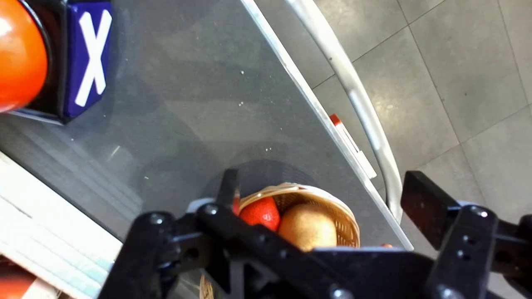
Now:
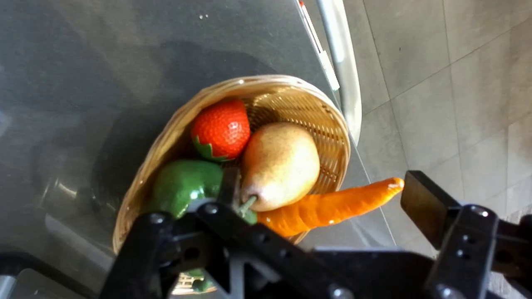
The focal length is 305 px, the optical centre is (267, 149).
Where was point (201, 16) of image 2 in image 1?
[266, 149]
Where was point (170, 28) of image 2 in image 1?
[247, 157]
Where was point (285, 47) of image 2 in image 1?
[325, 162]
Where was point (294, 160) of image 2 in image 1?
hidden
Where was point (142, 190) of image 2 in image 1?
hidden
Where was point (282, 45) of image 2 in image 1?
[322, 161]
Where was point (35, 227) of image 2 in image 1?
hidden
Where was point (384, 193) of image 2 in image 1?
hidden
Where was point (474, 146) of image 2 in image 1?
out of view
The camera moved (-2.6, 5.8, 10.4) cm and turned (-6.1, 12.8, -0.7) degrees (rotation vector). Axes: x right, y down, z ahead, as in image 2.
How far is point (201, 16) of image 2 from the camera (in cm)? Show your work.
In image 1: (266, 149)
Lens distortion: small
Corrected for the turn = (266, 149) rotated by (6.1, -12.8, 0.7) degrees = (197, 115)
Parallax in y = 115 - 16 = 99 px
Pixels from centre = 115 - 149 = -34 px
Depth = (focal length * move down - pixels from centre * move ahead) / parallax = (305 * 5.8 - (-34) * 10.4) / 99 = (1769 - (-353.6)) / 99 = 2122.6 / 99 = 21.4 cm
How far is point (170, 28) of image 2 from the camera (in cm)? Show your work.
In image 1: (247, 157)
Lens distortion: small
Corrected for the turn = (247, 157) rotated by (6.1, -12.8, 0.7) degrees = (176, 123)
Parallax in y = 123 - 28 = 95 px
Pixels from centre = 123 - 149 = -26 px
Depth = (focal length * move down - pixels from centre * move ahead) / parallax = (305 * 5.8 - (-26) * 10.4) / 95 = (1769 - (-270.4)) / 95 = 2039.4 / 95 = 21.5 cm
